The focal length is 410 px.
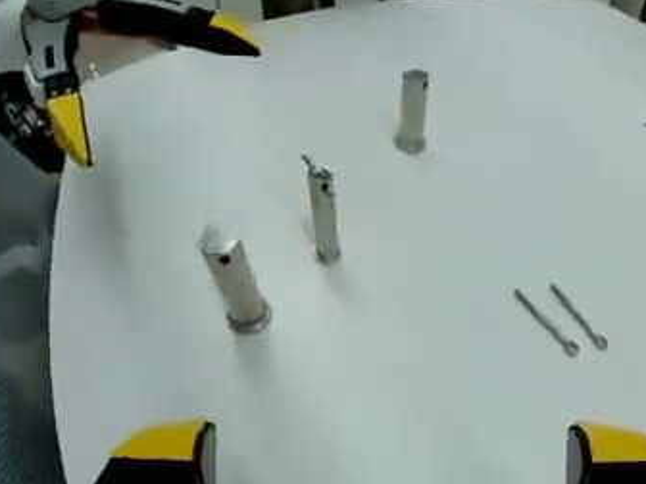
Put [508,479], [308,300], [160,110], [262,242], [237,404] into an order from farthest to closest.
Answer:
1. [160,110]
2. [262,242]
3. [308,300]
4. [237,404]
5. [508,479]

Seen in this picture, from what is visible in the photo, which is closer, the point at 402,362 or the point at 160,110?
the point at 402,362

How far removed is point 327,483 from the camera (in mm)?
160

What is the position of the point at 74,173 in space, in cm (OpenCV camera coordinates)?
(-24.7, -6.7, 34.4)

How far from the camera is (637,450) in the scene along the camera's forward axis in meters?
0.068

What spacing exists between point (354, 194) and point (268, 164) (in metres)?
0.078

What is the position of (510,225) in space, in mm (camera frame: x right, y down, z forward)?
(124, -11, 252)

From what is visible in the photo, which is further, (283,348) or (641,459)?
(283,348)

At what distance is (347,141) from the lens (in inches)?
12.90

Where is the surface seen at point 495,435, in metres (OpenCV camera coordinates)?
(0.080, 0.092, 0.166)

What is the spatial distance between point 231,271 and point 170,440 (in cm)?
9.5

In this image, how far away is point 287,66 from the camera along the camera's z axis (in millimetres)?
443

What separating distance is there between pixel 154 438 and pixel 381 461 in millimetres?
111

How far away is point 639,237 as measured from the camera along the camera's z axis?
23.4cm

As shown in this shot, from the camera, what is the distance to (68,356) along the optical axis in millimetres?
212

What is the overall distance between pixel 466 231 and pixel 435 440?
13.7cm

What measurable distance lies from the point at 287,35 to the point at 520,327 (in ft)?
1.602

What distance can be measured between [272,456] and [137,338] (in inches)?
4.18

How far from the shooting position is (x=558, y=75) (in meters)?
0.407

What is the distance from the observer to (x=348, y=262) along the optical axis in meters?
0.244

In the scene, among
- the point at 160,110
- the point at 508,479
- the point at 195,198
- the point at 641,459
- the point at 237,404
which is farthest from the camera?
the point at 160,110

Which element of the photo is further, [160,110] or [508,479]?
[160,110]

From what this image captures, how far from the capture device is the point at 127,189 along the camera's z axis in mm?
314
